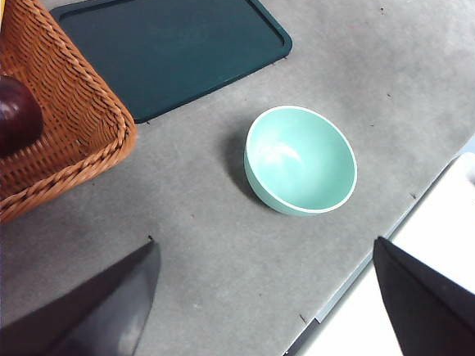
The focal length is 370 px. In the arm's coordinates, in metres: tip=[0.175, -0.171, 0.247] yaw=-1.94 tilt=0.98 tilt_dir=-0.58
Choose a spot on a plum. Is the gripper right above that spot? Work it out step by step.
Plum: pixel (16, 114)
Going straight down, the gripper lands at: (185, 345)
Offset right in the picture ≈ -0.153 m
Offset up in the picture ≈ 0.142 m
Picture right, in the arm's axes = (cos(yaw), sin(yaw)) = (cos(-1.94), sin(-1.94)) = (-0.361, -0.933)
Picture up, in the arm's axes = (-sin(yaw), cos(yaw)) = (0.933, -0.361)
Move = offset right × picture right + offset up × picture up = -0.153 × (-0.361, -0.933) + 0.142 × (0.933, -0.361) = (0.188, 0.091) m
Goal = tip + move = (0.175, -0.171) + (0.188, 0.091) = (0.363, -0.080) m
Distance to move = √(0.188² + 0.091²) = 0.209 m
Lined up (within 0.02 m)? 0.209 ≥ 0.02, so no
